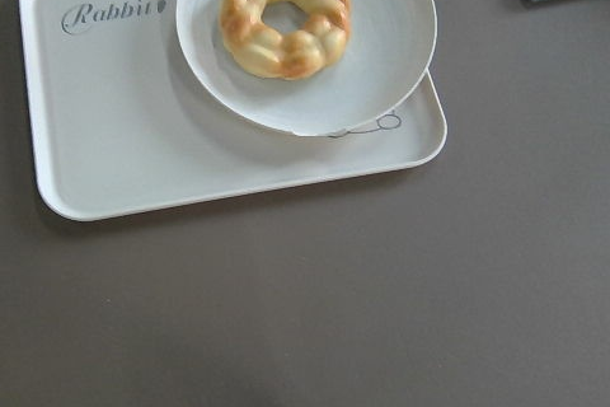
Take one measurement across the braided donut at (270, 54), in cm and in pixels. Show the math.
Real span ≈ 9.8 cm
Edges: (219, 19), (348, 19)
Apparent span = 348 − 219 = 129 px
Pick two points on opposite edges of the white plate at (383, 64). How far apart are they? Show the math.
Real span ≈ 19.9 cm
Edges: (177, 21), (435, 21)
Apparent span = 435 − 177 = 258 px
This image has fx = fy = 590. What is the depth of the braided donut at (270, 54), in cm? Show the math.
Depth = focal length × real span / apparent span = 590 × 9.8 / 129 = 44.8 cm
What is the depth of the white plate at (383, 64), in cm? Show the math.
Depth = focal length × real span / apparent span = 590 × 19.9 / 258 = 45.5 cm
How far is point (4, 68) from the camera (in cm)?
46.2
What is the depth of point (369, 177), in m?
0.44
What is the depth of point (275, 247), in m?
0.42
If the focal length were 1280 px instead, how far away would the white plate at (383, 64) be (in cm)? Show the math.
Depth = focal length × real span / apparent span = 1280 × 19.9 / 258 = 98.7 cm
